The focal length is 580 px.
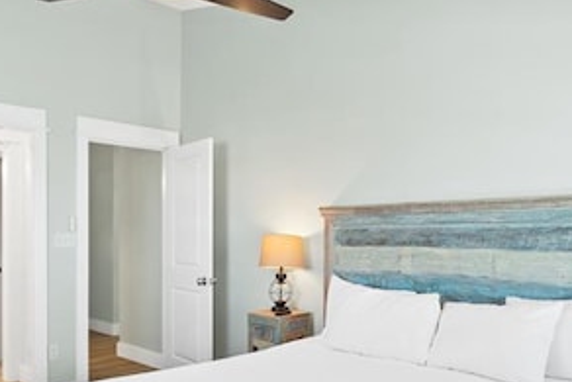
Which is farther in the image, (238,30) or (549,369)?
(238,30)

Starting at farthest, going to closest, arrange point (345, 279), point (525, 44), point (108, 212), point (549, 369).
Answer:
point (108, 212) → point (345, 279) → point (525, 44) → point (549, 369)

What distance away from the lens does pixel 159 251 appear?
18.2 ft

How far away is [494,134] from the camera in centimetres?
322

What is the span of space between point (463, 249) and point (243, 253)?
192cm

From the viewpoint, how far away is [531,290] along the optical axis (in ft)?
9.51

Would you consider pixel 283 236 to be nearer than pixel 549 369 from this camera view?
No

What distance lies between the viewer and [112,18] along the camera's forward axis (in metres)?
4.72

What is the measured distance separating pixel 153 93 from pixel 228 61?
722 millimetres

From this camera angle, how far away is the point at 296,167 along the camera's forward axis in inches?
165

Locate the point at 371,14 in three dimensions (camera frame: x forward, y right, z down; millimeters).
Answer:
(3818, 545, -1113)

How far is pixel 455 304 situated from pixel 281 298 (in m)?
1.47

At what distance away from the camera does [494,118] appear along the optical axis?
3228 mm

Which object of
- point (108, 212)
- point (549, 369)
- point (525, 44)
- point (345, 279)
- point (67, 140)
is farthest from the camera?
point (108, 212)

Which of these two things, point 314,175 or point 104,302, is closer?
point 314,175

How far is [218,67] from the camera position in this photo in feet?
15.8

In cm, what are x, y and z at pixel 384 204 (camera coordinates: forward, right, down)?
(362, 62, 10)

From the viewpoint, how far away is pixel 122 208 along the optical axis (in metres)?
6.15

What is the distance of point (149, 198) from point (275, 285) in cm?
211

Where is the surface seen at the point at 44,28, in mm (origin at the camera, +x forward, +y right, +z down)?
(4295, -1755, -1157)

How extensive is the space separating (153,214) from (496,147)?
139 inches

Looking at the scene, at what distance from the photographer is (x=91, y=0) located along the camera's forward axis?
4584 mm

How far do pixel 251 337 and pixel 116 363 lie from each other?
2.14m
